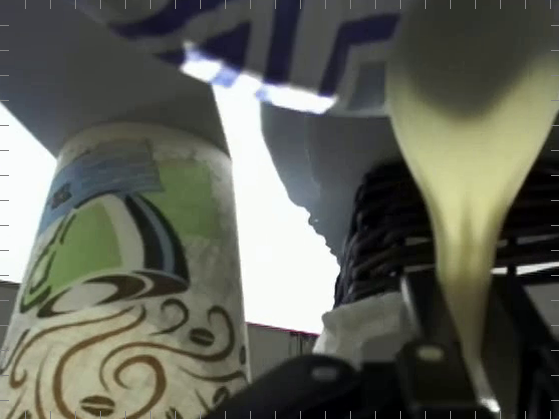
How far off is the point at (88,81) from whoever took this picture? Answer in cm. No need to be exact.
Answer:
22 centimetres
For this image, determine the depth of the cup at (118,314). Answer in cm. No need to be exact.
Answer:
20 centimetres
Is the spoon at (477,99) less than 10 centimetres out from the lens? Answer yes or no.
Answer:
no
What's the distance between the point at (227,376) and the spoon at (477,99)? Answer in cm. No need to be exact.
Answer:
11 centimetres
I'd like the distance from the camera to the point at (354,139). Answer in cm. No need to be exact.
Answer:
24 centimetres
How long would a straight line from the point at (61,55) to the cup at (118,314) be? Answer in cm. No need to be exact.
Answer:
7 centimetres
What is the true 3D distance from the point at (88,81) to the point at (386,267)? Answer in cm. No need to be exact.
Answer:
10 centimetres
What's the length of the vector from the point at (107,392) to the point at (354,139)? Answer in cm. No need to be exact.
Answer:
11 centimetres
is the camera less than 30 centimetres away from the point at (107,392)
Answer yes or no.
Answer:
yes
